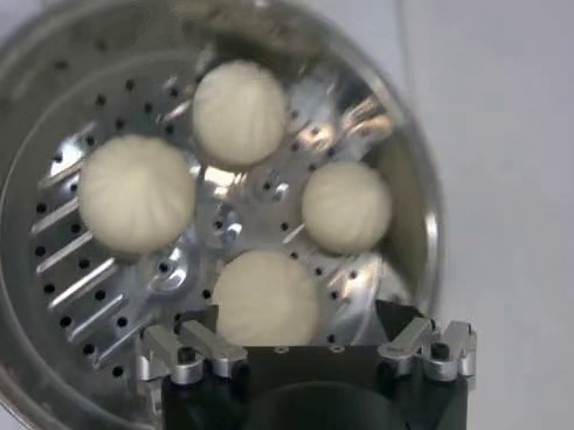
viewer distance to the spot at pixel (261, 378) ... 14.5 centimetres
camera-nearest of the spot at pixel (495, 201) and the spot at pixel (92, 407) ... the spot at pixel (92, 407)
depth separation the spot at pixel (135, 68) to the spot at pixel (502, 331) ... 13.9 centimetres
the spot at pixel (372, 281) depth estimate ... 31.2 centimetres
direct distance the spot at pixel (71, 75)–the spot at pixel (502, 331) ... 48.1 centimetres
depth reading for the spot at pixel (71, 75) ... 26.4 centimetres
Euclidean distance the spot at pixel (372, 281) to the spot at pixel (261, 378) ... 18.5 centimetres
